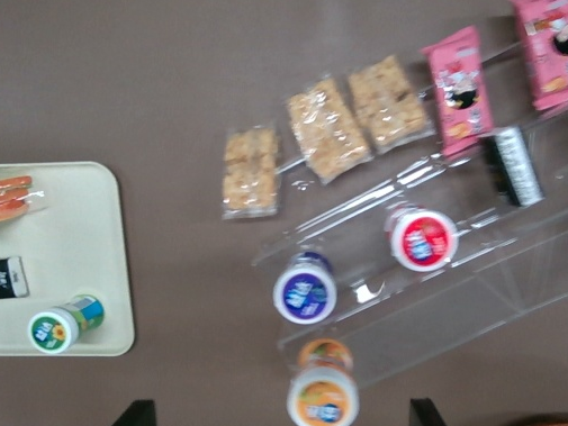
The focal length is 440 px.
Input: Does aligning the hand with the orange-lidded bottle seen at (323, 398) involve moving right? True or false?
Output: true
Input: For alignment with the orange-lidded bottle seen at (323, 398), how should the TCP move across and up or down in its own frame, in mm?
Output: right: 16mm, then down: 89mm
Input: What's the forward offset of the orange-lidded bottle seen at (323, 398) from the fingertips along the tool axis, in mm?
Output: 189mm
